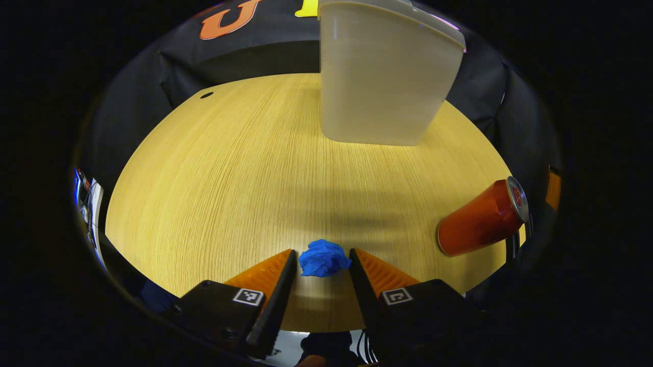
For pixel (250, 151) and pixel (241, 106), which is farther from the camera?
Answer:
pixel (241, 106)
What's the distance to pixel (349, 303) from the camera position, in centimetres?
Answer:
11.3
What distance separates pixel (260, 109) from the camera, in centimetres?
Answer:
26.5
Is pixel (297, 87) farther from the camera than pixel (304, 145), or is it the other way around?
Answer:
pixel (297, 87)
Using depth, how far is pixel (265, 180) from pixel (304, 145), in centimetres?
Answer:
7.7
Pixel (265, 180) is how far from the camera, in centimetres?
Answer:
17.9
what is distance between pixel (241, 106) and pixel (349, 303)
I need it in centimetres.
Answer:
40.5
